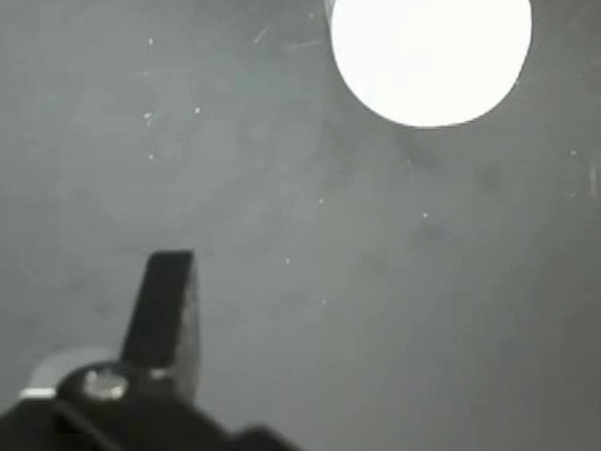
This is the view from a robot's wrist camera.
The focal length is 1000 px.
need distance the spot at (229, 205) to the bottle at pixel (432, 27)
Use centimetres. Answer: around 13.1 cm
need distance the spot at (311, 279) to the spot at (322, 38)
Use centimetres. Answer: around 9.4 cm
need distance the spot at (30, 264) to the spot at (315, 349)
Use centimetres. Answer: around 11.6 cm
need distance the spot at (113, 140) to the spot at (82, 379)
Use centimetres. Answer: around 25.9 cm
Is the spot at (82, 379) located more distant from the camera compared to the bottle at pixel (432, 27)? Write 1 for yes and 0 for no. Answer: 0
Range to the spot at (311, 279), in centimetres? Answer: around 38.7 cm
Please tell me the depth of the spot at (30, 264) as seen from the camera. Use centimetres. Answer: around 38.3 cm
